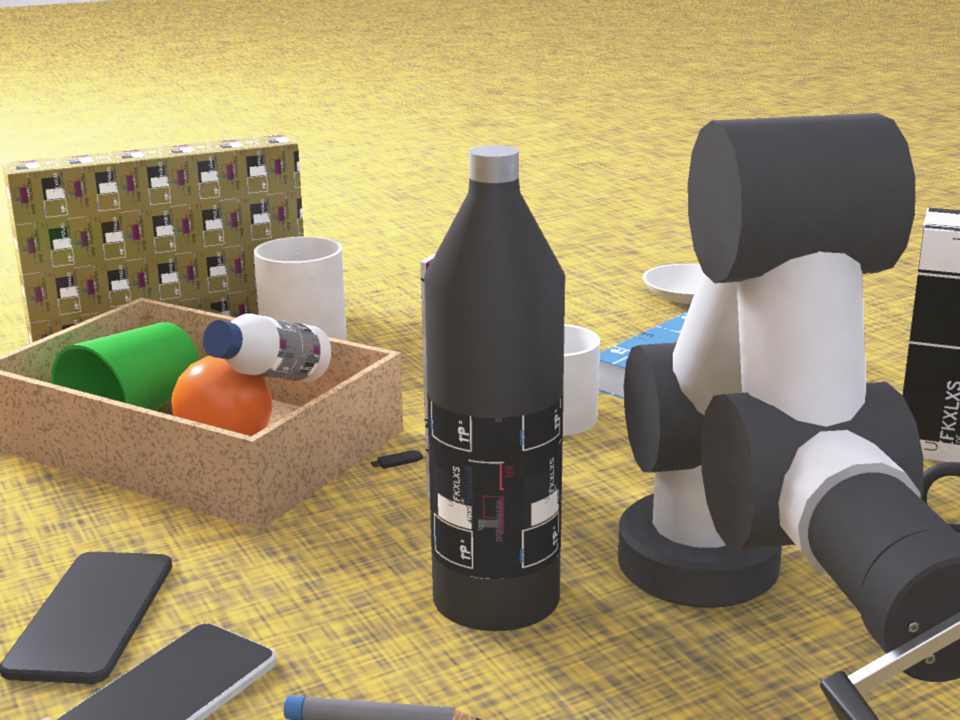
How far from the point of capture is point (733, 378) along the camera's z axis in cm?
78.3

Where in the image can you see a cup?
[133, 362]

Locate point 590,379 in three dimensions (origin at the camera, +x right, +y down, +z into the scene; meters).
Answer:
(0.096, 0.017, 1.111)

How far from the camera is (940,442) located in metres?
1.058

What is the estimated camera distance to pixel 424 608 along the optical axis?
0.868 meters

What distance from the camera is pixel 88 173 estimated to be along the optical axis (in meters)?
1.249

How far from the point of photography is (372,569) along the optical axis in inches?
36.03

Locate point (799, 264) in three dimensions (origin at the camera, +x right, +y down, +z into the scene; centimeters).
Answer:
(16.7, -5.0, 66.9)

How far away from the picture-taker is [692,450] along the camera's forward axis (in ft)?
2.726

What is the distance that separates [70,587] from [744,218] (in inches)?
20.86

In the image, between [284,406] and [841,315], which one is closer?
[841,315]

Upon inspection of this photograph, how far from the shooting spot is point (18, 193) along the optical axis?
1227mm

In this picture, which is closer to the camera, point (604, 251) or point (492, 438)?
point (492, 438)

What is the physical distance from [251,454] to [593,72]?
207.5 cm

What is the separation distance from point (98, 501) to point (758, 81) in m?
2.058

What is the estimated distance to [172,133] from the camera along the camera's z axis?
7.519 ft

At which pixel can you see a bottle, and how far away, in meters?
(269, 347), 1.022 meters

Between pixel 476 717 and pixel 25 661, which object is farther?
pixel 25 661

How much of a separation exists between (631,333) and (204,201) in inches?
18.26
